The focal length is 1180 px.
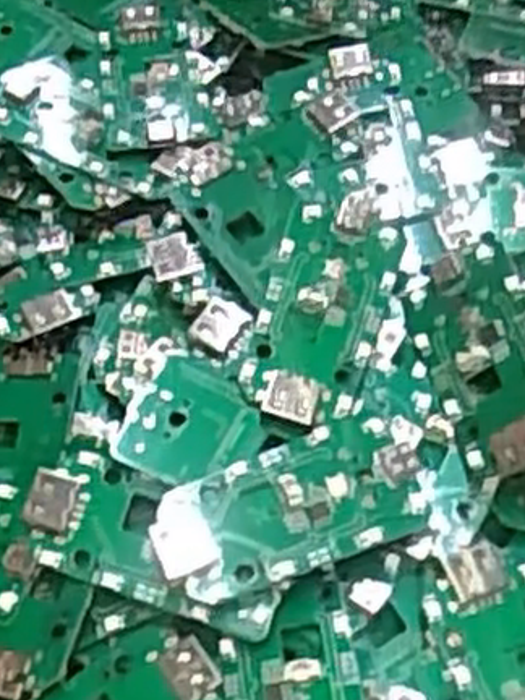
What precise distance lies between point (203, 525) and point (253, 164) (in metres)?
0.108

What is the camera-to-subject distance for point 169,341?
0.311 metres

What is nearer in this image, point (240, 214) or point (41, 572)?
point (41, 572)

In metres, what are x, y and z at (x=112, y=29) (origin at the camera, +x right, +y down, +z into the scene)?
(-0.048, -0.102, 0.371)

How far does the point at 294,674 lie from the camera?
271 mm

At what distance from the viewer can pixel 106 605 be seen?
11.15 inches

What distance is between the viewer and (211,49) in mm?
370

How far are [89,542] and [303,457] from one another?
0.178 feet

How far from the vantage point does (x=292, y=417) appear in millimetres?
291

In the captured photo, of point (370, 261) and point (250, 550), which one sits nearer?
point (250, 550)

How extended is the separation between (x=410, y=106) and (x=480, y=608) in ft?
0.496

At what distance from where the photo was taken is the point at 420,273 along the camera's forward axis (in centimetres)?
32.0

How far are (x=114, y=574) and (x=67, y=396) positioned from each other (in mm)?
56

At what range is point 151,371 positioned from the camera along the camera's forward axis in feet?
1.002

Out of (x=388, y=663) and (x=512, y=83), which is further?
(x=512, y=83)

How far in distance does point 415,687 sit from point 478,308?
0.094 m

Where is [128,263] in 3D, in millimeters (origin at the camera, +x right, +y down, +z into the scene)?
(-38, -25, 332)

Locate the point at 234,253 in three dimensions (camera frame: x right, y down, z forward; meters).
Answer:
(-0.008, -0.026, 0.312)

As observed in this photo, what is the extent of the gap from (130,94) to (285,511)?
14.3 cm

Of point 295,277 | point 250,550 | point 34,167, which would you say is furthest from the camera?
point 34,167

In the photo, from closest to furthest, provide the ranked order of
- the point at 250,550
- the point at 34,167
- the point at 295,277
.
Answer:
the point at 250,550
the point at 295,277
the point at 34,167

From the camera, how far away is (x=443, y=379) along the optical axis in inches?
11.96

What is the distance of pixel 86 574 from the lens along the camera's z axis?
28.0 cm
